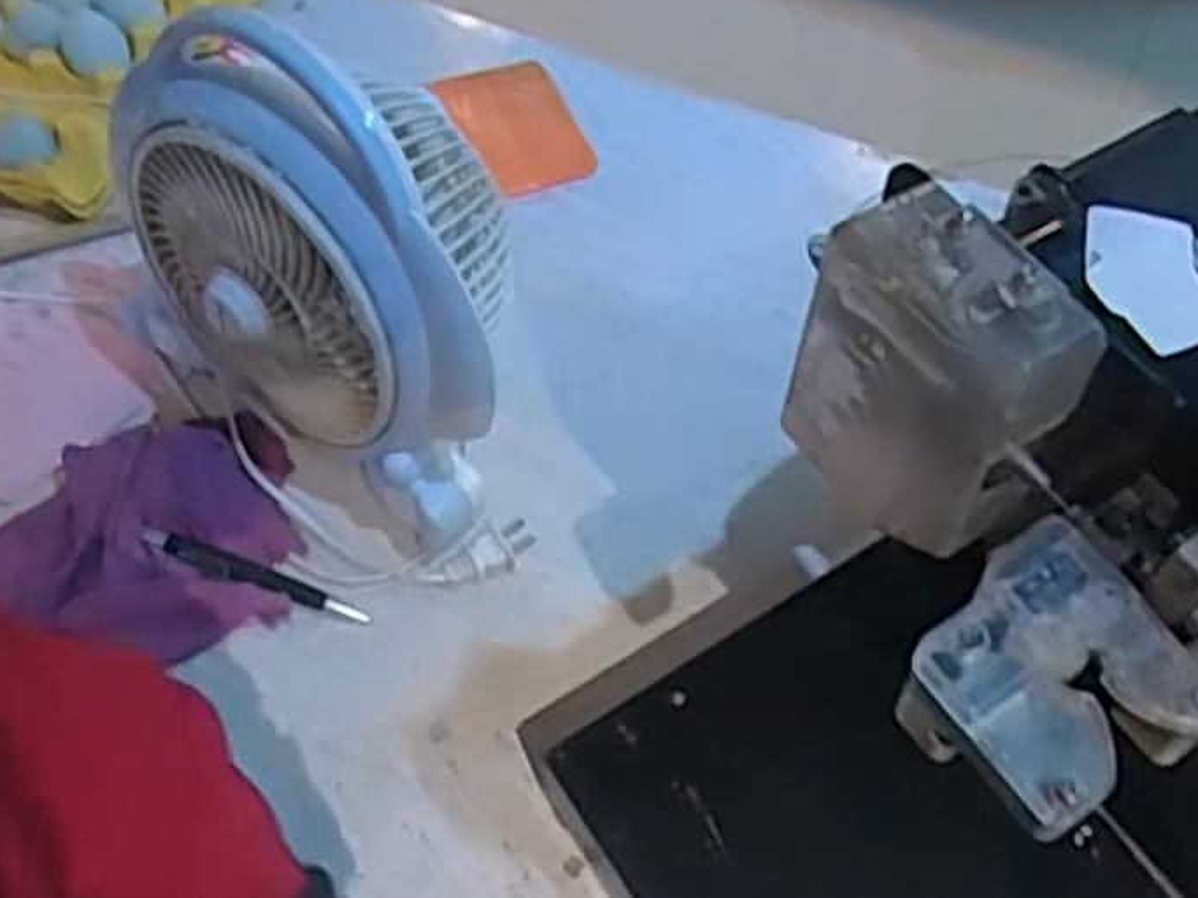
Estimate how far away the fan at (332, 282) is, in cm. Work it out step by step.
Edges: (118, 93), (494, 419)
Actual span ≈ 25.8 cm
Span in pixels = √((494 - 118)² + (419 - 93)²) = 498 px
Focal length ≈ 1290 px
Distance = focal length · actual span / span in pixels = 1290 · 25.8 / 498 = 66.8 cm
